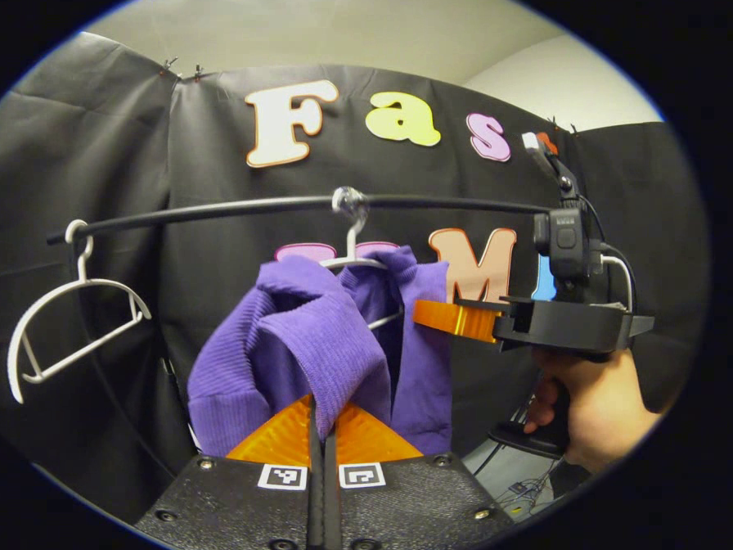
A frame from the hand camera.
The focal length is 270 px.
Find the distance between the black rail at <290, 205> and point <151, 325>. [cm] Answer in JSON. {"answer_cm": 55.0}
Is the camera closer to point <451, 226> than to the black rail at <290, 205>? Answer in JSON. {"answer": false}
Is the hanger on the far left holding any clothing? No, the hanger on the far left is empty.
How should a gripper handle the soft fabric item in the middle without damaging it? Pinch a fold of the fabric gently and move it slowly so that it doesn't snag or pull the hanger off the rail.
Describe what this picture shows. A fisheye view shows two grippers with orange fingers, one of them hand-held, working with a purple garment on a white hanger that hangs from a black rail, with an empty hanger to the left and colourful letters on a black curtain behind.
